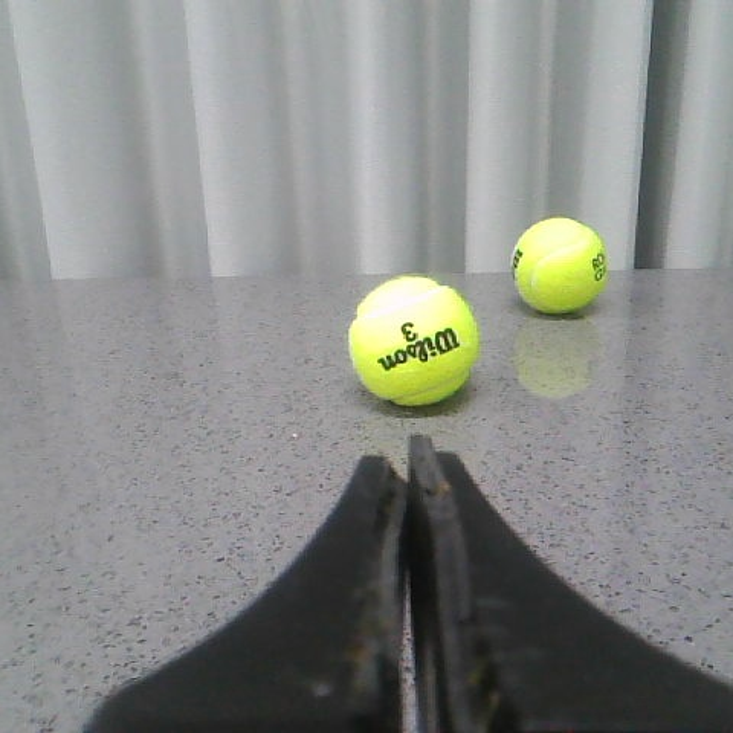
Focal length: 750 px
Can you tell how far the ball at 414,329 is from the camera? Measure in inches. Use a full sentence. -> In this image, the depth of the ball at 414,329 is roughly 14.1 in.
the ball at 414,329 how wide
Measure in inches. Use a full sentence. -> A grasp on the ball at 414,329 requires a jaw opening of about 2.5 in.
